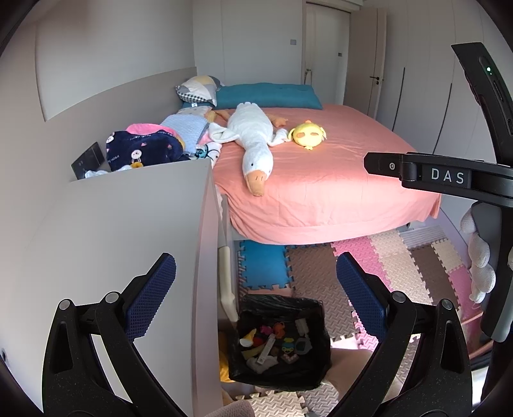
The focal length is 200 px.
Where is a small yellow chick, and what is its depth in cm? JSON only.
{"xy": [308, 133], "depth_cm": 105.2}
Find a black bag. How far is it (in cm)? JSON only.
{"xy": [257, 310], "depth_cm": 70.5}
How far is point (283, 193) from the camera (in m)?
0.863
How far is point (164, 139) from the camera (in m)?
0.592
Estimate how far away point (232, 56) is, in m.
2.188
